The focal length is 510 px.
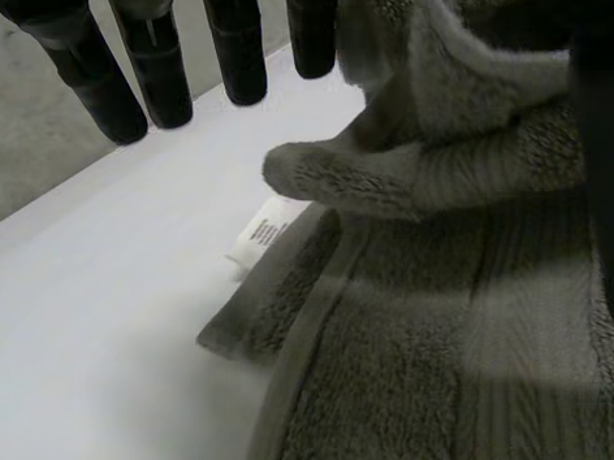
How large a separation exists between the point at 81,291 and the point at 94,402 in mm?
120

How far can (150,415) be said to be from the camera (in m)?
0.190

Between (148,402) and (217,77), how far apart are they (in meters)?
0.675

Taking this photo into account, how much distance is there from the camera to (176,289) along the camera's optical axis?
0.268 metres

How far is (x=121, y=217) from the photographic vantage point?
16.21 inches

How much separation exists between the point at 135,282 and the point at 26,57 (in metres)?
0.463

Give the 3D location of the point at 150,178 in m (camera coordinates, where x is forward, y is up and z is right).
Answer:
(0.479, 0.047, -0.144)

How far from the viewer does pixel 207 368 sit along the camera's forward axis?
0.657ft

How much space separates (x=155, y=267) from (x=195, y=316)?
7.8cm

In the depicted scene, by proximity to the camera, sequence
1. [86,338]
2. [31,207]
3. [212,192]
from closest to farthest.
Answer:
[86,338], [212,192], [31,207]

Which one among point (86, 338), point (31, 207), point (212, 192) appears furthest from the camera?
point (31, 207)

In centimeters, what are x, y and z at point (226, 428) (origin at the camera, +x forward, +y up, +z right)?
(16.9, -6.7, -2.7)

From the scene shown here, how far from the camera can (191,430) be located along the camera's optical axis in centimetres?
17.4

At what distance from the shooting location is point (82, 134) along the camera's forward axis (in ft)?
2.199

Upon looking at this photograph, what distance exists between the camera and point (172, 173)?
45.9cm

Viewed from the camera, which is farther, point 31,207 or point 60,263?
point 31,207

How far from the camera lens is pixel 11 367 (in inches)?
10.67

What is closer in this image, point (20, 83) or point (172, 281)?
point (172, 281)

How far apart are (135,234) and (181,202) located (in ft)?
0.133

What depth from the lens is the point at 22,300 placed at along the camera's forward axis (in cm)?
34.6

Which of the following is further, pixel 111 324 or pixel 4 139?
pixel 4 139

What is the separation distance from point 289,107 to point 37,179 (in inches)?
13.73

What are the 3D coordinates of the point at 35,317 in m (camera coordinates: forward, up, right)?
(0.313, -0.054, -0.165)
